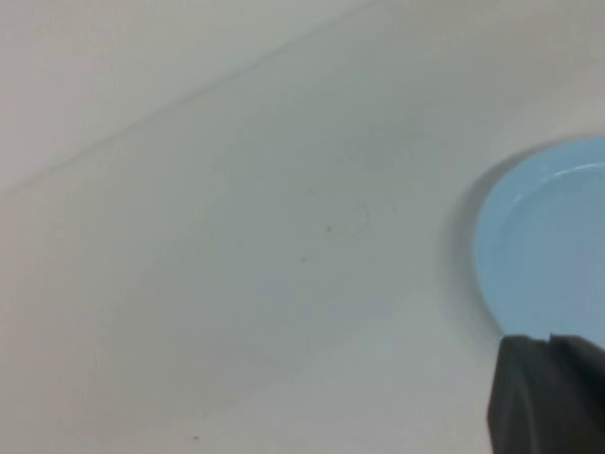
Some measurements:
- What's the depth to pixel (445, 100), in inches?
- 19.6 inches
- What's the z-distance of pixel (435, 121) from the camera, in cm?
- 48.7 centimeters
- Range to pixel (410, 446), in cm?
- 35.0 centimeters
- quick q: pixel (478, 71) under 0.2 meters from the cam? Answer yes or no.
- no
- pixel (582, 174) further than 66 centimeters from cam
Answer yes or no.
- no
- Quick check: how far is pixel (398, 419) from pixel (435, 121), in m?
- 0.236 meters
